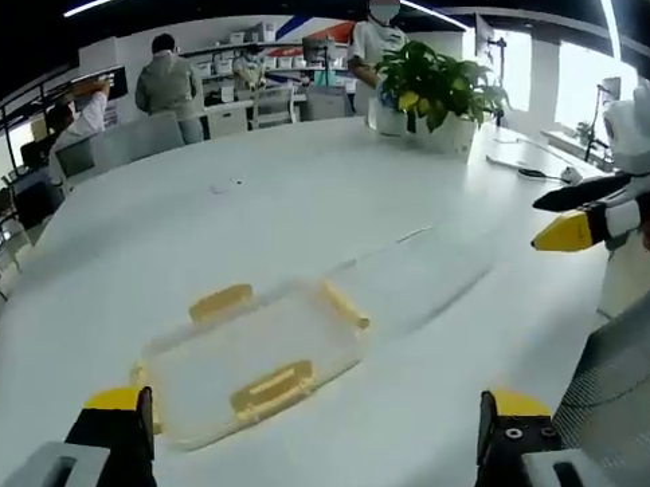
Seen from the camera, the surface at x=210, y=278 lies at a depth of 301 millimetres.
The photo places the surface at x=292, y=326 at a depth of 243 millimetres.
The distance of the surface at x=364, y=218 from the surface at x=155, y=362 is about 325 millimetres.
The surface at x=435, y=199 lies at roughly 471 millimetres from the camera.
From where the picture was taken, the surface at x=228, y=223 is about 406 millimetres away.
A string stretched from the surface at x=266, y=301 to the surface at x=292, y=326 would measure 42 millimetres.
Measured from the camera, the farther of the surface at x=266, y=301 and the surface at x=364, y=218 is the surface at x=364, y=218.
